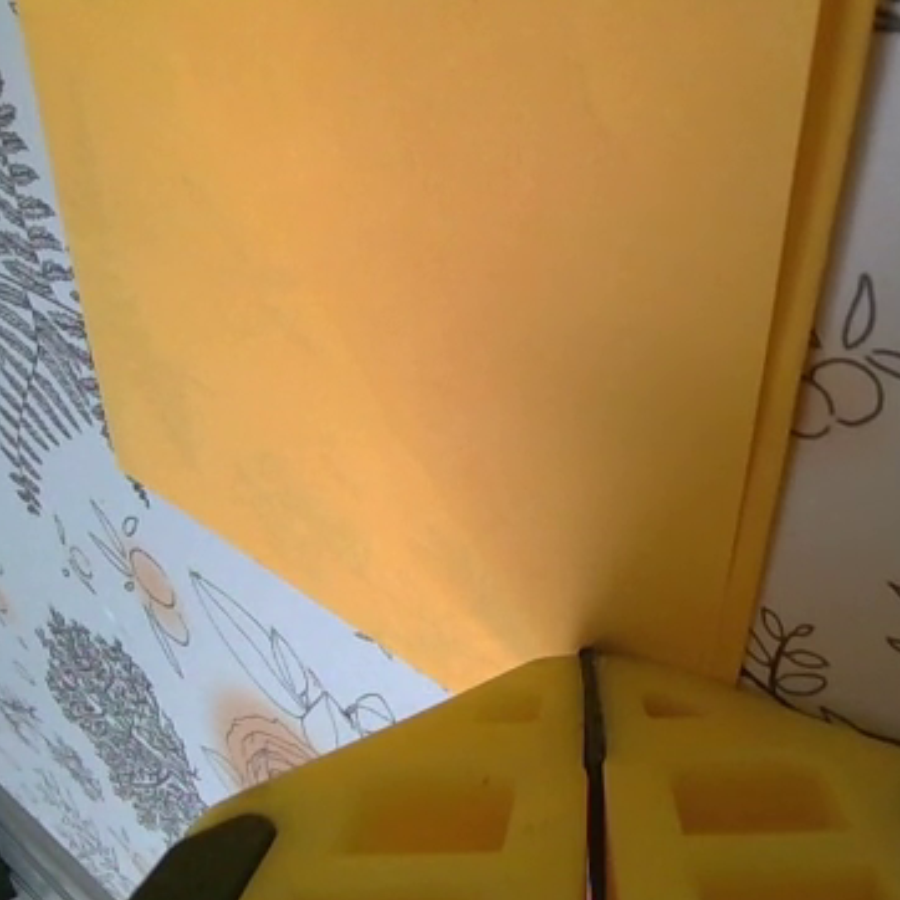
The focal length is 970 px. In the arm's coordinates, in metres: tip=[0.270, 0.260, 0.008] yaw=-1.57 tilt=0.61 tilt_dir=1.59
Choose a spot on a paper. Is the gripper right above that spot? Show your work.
Paper: at (453, 182)
Going straight down, the gripper lands at: (598, 697)
Offset right in the image ~ -0.012 m
Offset up in the image ~ 0.050 m
Image right, in the arm's axes = (cos(yaw), sin(yaw)) = (cos(-1.57), sin(-1.57)) = (0.001, -1.000)
Image up, in the arm's axes = (-sin(yaw), cos(yaw)) = (1.000, 0.001)
Move = offset right * image right + offset up * image up = -0.012 * (0.001, -1.000) + 0.050 * (1.000, 0.001) = (0.050, 0.012) m
New position = tip + move = (0.270, 0.260) + (0.050, 0.012) = (0.320, 0.272) m
Length of the move = sqrt(0.050**2 + 0.012**2) = 0.051 m
Lined up (within 0.02 m)? 0.051 >= 0.02, so no
